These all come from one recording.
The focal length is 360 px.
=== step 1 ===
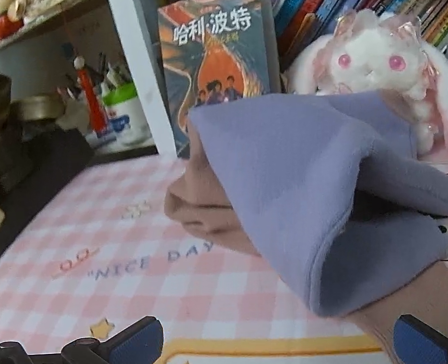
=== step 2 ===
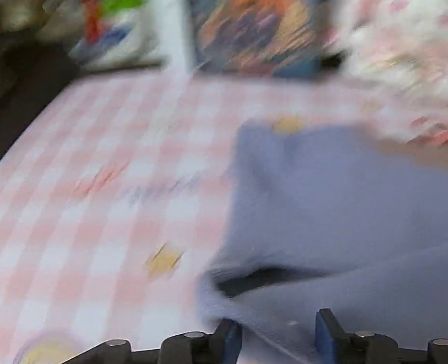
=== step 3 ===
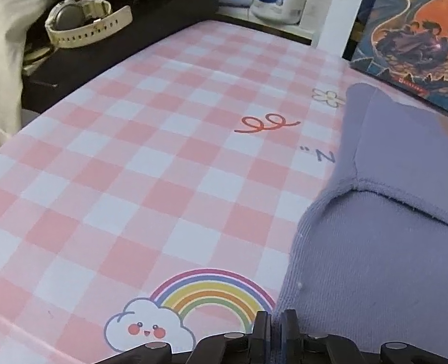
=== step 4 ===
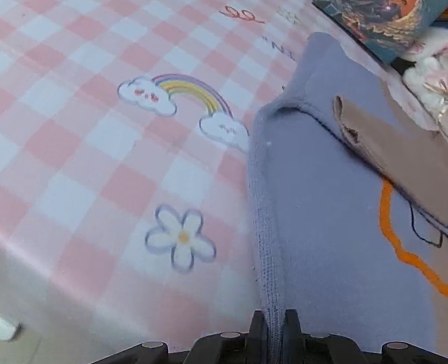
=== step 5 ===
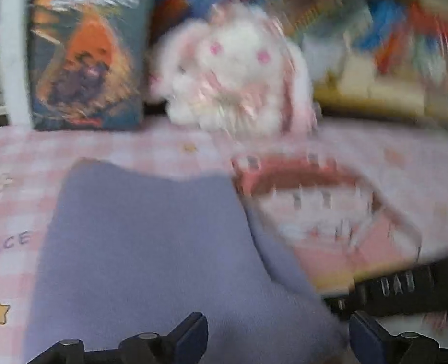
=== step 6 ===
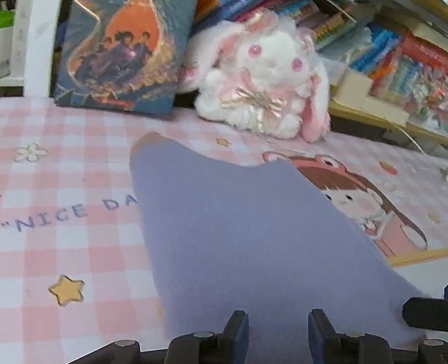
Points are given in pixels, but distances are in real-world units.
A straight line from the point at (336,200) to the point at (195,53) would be 28.2 cm long.
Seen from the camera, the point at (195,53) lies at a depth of 48.8 cm.
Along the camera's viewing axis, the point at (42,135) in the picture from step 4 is 18.4 cm out.
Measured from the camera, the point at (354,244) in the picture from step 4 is 22.5 cm away.
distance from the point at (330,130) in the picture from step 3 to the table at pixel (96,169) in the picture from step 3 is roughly 20.3 cm
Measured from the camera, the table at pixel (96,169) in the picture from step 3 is 23.3 cm away.
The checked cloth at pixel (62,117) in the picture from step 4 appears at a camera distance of 19.6 cm.
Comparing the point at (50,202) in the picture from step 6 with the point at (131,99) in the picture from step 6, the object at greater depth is the point at (131,99) in the picture from step 6.
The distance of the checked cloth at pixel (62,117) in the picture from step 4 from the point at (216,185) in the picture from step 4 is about 10.5 cm.
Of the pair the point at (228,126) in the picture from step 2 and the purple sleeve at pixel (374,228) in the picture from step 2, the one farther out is the point at (228,126) in the picture from step 2.
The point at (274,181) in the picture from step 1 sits 23.6 cm from the camera.
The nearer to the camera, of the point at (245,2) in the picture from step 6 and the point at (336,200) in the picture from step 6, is the point at (336,200) in the picture from step 6.
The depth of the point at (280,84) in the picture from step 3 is 37.0 cm.
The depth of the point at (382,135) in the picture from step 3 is 29.4 cm.
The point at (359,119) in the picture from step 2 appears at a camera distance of 37.8 cm.
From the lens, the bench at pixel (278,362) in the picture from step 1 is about 21.3 cm away.
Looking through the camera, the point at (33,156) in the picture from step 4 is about 17.5 cm away.
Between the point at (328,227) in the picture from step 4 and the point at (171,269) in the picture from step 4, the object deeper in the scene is the point at (328,227) in the picture from step 4.
